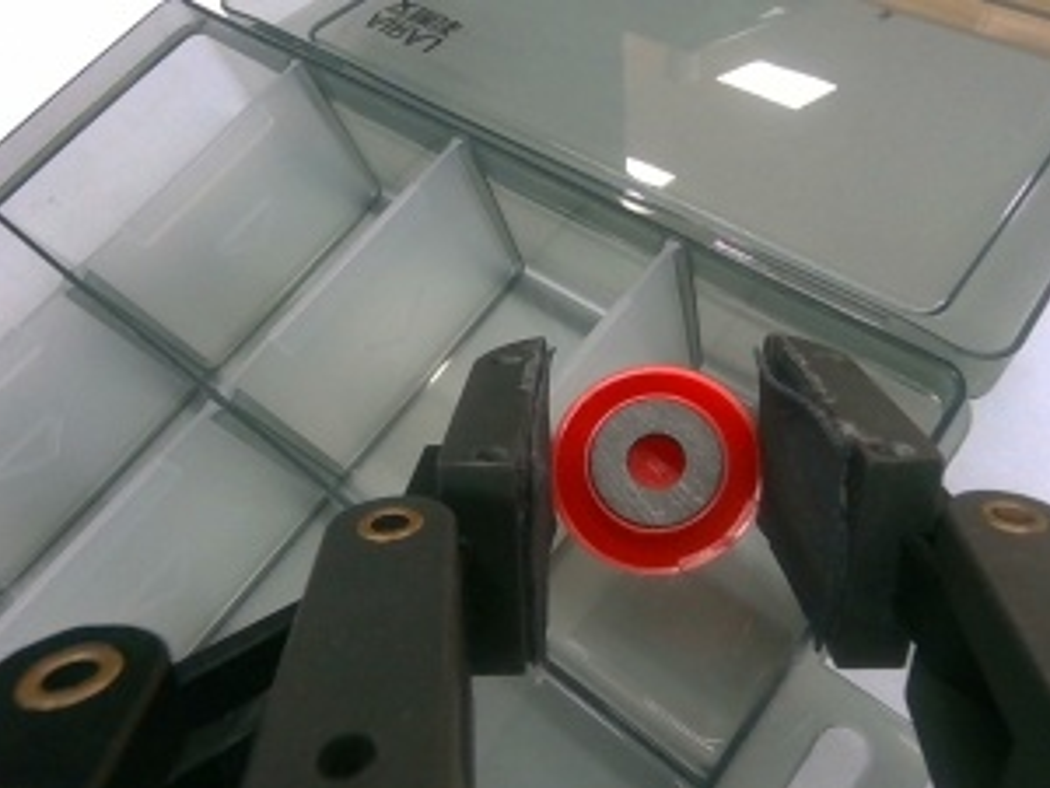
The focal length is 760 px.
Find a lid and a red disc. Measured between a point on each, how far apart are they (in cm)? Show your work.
Lid: pixel (887, 145), depth ≈ 17.4 cm
Red disc: pixel (656, 551), depth ≈ 9.1 cm
Offset across the image ≈ 9.9 cm
Depth offset = 17.4 − 9.1 = 8.3 cm
Distance = √(offset across the image² + depth offset²) = √(9.9² + 8.3²) = 12.9 cm
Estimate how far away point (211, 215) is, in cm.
16.0
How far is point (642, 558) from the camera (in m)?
0.091
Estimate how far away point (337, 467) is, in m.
0.156
